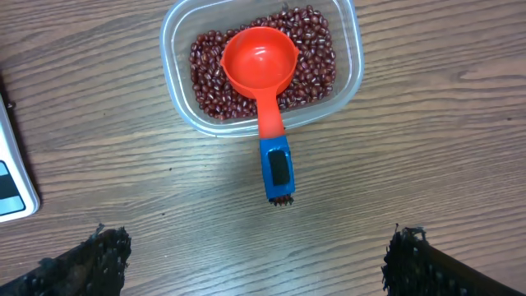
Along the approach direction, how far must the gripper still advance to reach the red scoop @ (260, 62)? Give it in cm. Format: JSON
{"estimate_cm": 18.9}
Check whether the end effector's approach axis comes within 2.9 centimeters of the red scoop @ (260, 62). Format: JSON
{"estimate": false}
